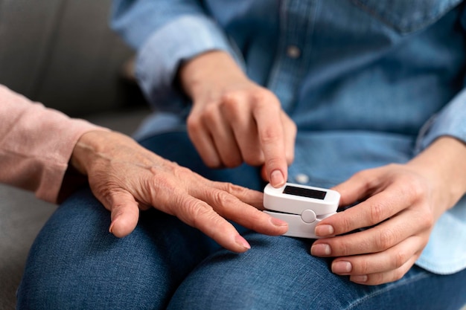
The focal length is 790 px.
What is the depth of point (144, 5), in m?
0.818
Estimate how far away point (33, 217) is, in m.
0.713
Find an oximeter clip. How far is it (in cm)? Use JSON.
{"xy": [300, 207], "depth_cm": 59.1}
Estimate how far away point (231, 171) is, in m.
0.718
